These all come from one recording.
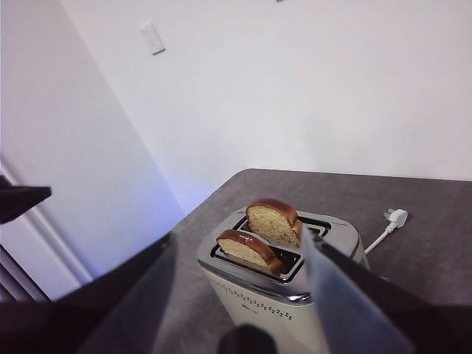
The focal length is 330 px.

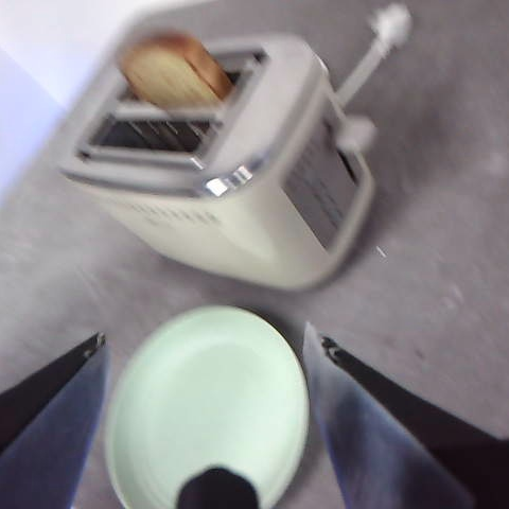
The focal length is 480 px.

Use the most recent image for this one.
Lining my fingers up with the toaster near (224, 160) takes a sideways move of 0.01 m right.
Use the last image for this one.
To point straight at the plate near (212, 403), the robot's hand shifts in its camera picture down.
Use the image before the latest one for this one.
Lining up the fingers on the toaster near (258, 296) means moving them 0.02 m right and 0.23 m down.
